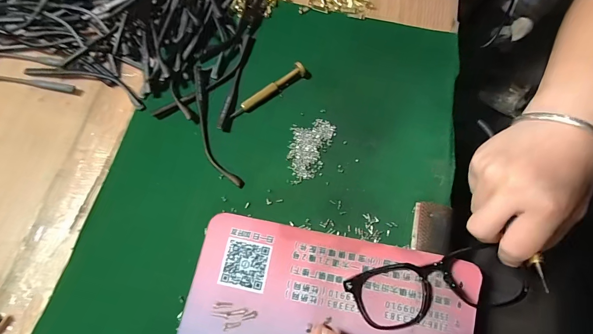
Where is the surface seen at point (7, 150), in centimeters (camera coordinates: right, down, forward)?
(-27.6, -1.6, 30.6)

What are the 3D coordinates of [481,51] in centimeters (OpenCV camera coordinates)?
(66.9, -41.8, 115.5)

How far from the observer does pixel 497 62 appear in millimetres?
1174

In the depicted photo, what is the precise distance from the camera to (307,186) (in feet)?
0.97

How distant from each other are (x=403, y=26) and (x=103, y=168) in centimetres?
34.6

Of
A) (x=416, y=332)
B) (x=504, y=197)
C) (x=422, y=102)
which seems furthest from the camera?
(x=422, y=102)

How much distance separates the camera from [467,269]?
0.27 m

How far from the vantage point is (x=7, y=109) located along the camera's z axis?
319mm

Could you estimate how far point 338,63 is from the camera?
34.5 centimetres

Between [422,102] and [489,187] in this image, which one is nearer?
[489,187]

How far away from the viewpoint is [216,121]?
12.26 inches

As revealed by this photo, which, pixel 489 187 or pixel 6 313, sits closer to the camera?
pixel 489 187

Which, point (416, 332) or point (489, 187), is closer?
point (489, 187)

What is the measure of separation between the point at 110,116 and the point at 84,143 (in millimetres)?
36

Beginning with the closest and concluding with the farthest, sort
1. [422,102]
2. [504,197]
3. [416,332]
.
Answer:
[504,197] → [416,332] → [422,102]

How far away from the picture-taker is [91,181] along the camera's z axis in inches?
11.66

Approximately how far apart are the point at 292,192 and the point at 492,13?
1.24 meters

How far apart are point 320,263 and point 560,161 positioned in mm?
184

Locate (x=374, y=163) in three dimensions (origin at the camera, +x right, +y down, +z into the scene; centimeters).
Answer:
(7.5, -0.4, 30.5)

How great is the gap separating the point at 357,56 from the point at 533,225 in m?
0.23

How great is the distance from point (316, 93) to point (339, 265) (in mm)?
171

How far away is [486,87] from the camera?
47.93 inches

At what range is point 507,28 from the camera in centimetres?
75.6
